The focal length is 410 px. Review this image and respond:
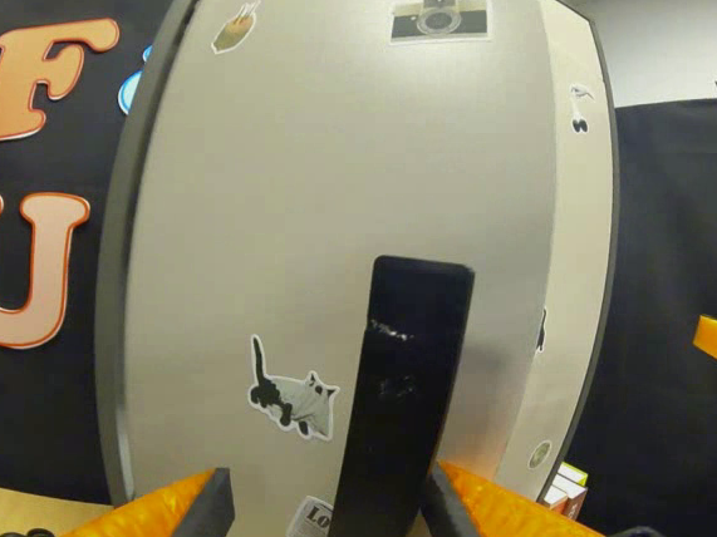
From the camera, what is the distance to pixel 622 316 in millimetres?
1019

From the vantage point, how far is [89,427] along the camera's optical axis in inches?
22.82

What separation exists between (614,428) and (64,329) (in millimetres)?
1391

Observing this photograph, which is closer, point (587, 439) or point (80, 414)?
point (80, 414)

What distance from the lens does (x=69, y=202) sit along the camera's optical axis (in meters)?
0.525

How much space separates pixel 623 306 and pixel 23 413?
148.5 centimetres

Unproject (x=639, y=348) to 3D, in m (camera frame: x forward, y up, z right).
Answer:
(0.971, -0.255, 0.852)

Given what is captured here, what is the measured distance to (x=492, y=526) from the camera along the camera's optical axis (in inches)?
3.53

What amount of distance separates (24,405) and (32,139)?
1.765 ft

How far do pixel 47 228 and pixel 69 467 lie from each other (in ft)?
1.746

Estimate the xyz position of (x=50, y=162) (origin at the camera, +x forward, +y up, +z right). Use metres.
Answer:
(0.498, 0.209, -0.500)

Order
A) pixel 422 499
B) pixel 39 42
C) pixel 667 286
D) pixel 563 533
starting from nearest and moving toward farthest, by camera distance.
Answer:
1. pixel 563 533
2. pixel 422 499
3. pixel 39 42
4. pixel 667 286

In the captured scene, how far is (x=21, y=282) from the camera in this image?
0.494m

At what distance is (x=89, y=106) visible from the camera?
0.517 m

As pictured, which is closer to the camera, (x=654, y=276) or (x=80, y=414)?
(x=80, y=414)

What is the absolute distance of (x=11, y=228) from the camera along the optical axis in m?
0.476

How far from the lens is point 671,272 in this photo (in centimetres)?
96.3

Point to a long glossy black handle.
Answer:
(396,415)
